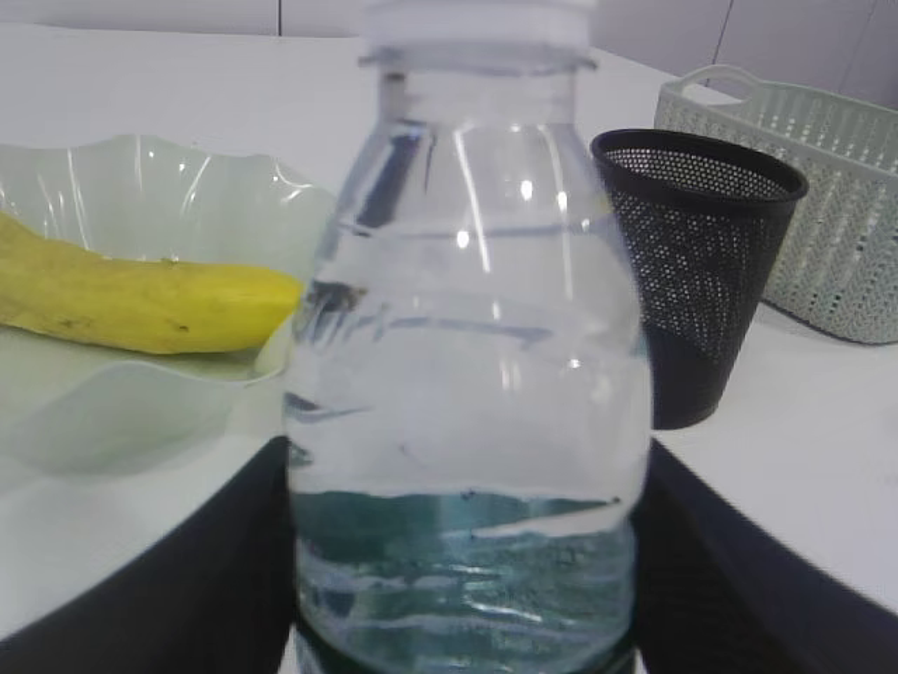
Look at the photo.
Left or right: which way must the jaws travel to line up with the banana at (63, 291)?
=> Left
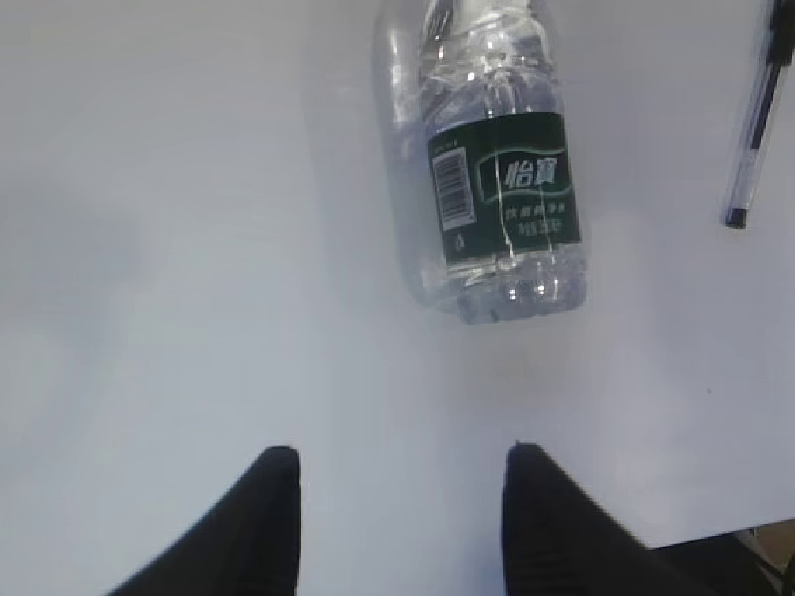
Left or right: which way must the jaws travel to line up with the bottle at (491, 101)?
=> Right
